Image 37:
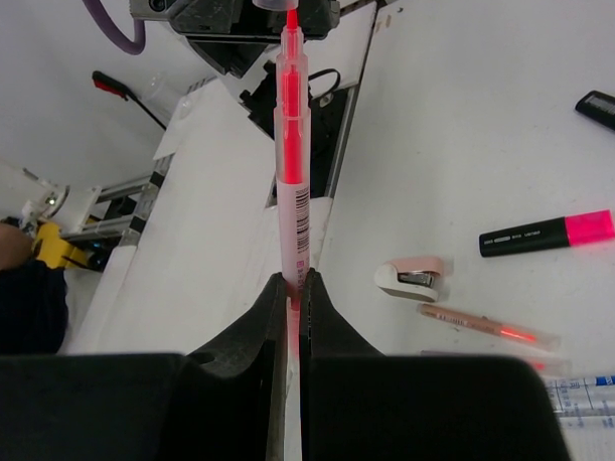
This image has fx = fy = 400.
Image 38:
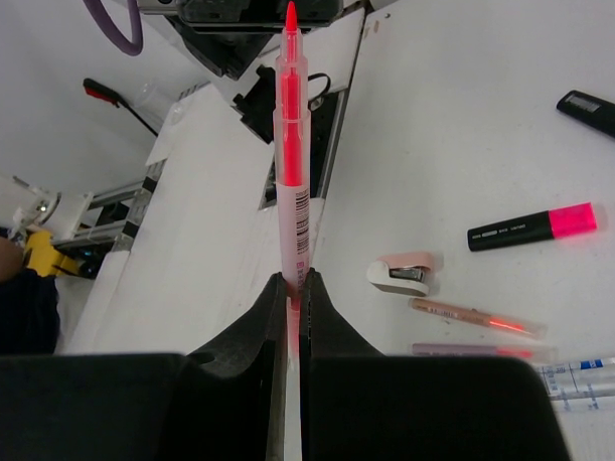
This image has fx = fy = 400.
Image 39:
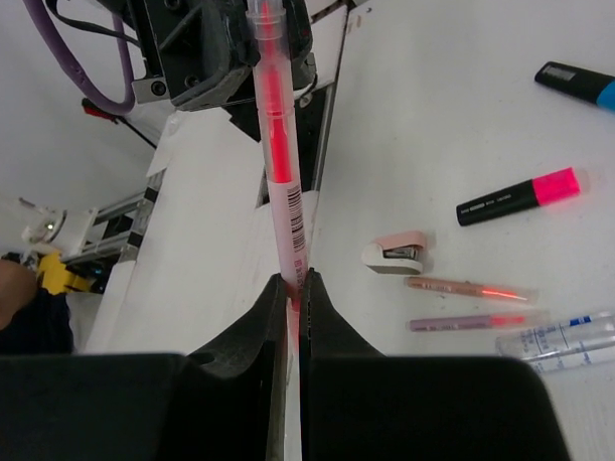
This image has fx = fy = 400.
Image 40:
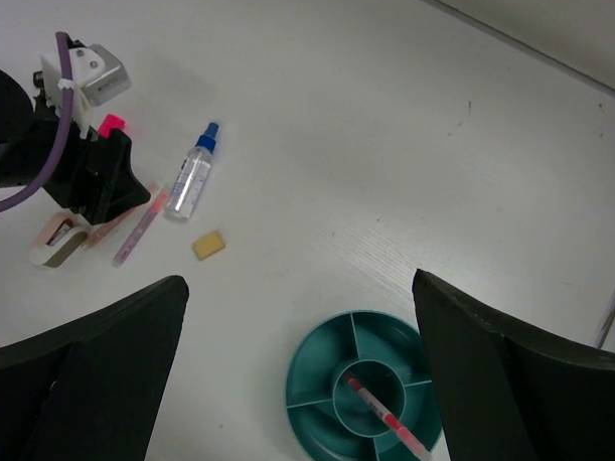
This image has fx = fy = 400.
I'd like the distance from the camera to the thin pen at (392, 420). 32.0 cm
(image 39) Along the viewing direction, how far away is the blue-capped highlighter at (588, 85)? 35.5 cm
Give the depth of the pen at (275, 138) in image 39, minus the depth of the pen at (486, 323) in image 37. -23.9 cm
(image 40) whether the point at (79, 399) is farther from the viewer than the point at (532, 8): Nope
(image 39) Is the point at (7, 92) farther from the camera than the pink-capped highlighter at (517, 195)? Yep
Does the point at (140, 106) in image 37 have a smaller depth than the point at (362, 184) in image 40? Nope
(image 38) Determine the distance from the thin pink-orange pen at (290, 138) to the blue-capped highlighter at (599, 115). 37.8 cm
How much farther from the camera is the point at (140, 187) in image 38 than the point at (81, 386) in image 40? 85.8 cm
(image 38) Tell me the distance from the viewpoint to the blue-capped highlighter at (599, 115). 35.9 cm
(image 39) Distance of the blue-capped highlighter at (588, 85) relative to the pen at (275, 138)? 37.9 cm
